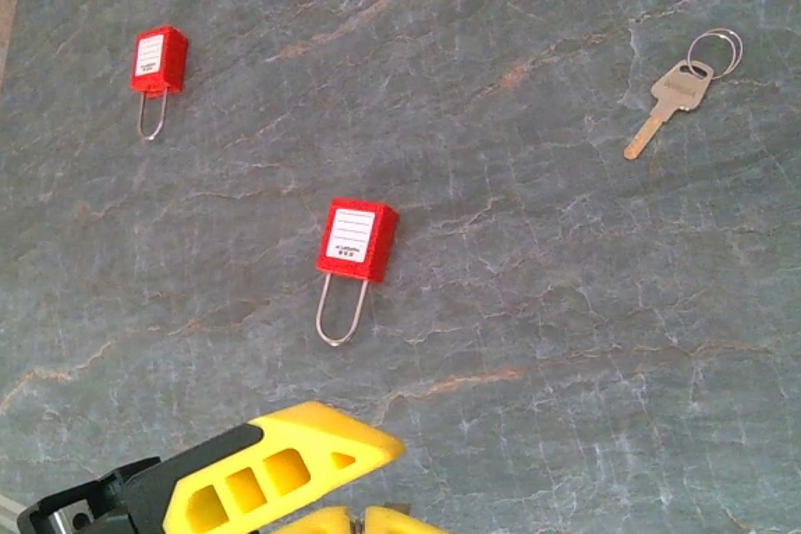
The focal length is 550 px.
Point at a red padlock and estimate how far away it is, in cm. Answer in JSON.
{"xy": [357, 240], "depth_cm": 32.1}
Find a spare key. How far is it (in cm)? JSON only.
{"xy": [673, 101], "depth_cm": 26.5}
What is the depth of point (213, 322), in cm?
39.5
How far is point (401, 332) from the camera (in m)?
0.324
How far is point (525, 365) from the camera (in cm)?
28.9
